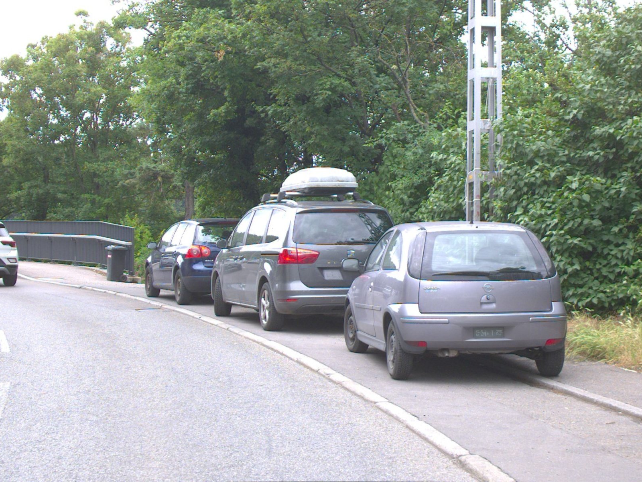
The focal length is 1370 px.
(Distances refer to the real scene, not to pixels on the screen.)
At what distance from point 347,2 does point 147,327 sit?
222 inches

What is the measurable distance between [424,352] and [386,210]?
19.1 feet

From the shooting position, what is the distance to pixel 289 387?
12464 millimetres

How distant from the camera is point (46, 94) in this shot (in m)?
50.1

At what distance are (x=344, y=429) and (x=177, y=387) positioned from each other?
287cm

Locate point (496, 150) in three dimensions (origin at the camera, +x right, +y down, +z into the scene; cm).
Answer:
(225, -116, 1762)

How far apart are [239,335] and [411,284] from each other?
231 inches

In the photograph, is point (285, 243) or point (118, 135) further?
point (118, 135)

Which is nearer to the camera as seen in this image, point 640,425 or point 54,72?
point 640,425

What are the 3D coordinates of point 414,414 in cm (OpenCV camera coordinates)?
(71, 131, 1044)

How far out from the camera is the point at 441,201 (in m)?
18.1

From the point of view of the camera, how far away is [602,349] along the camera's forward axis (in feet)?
45.1

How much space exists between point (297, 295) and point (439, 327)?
18.2ft

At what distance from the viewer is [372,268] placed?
1439cm

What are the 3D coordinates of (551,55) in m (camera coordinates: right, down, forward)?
(3.52, -2.81, 20.91)

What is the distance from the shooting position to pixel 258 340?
17.1 metres

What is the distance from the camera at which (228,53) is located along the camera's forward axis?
2411 cm

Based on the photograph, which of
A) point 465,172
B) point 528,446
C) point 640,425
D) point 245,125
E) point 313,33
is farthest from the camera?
point 245,125

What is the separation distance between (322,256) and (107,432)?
25.6 ft

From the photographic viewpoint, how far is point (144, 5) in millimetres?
30437

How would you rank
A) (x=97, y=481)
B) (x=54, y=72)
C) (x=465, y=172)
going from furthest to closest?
(x=54, y=72), (x=465, y=172), (x=97, y=481)

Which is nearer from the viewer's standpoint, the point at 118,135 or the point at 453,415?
the point at 453,415

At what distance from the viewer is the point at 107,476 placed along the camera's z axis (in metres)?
8.29
